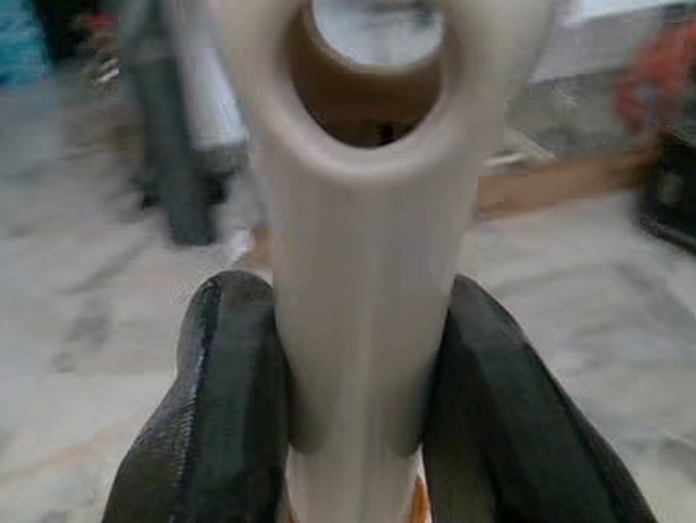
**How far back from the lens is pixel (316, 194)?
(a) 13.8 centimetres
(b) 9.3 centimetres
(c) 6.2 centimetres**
c

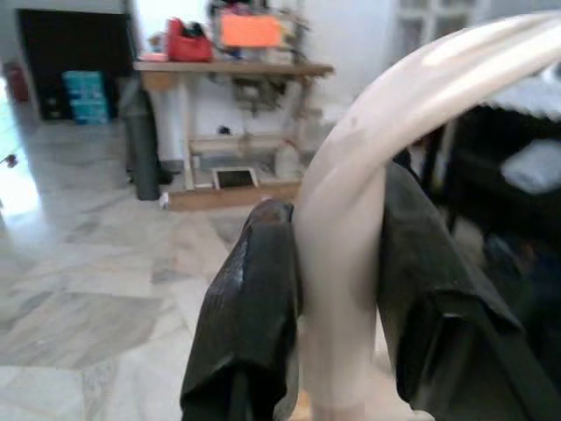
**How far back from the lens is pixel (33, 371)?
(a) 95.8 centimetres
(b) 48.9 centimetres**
a

